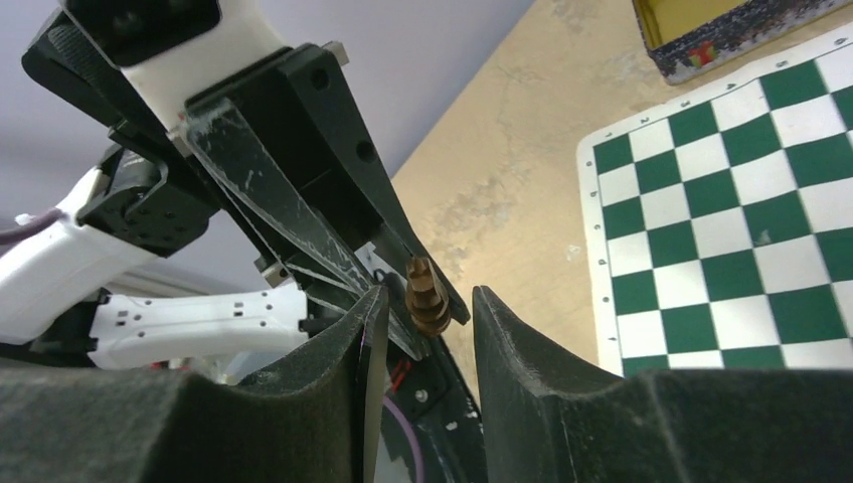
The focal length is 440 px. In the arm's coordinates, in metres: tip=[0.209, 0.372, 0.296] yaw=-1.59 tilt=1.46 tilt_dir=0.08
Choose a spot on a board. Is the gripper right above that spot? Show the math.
Board: at (715, 175)
Where the gripper would land: (434, 294)
Offset right in the picture ≈ 0.073 m
Offset up in the picture ≈ 0.175 m
Picture right, in the arm's axes = (cos(yaw), sin(yaw)) = (cos(-1.59), sin(-1.59)) = (-0.019, -1.000)
Picture up, in the arm's axes = (-sin(yaw), cos(yaw)) = (1.000, -0.019)
Move = offset right · picture right + offset up · picture up = 0.073 · (-0.019, -1.000) + 0.175 · (1.000, -0.019) = (0.174, -0.076) m
Goal = tip + move = (0.209, 0.372) + (0.174, -0.076) = (0.383, 0.296) m
Length of the move = √(0.174² + (-0.076)²) = 0.190 m
Lined up (within 0.02 m)? 0.190 ≥ 0.02, so no
